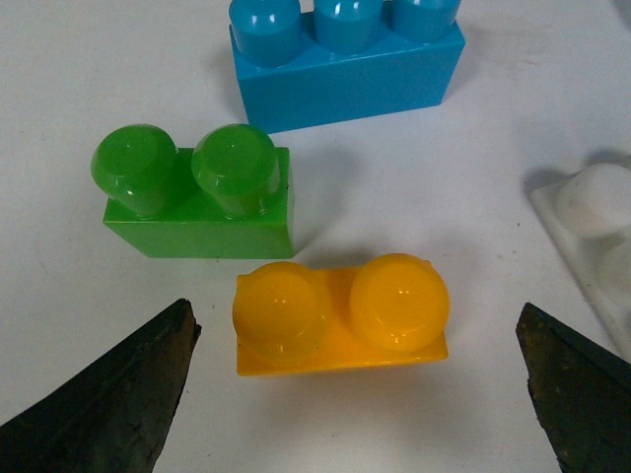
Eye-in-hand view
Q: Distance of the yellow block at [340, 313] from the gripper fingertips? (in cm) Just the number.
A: 1.5
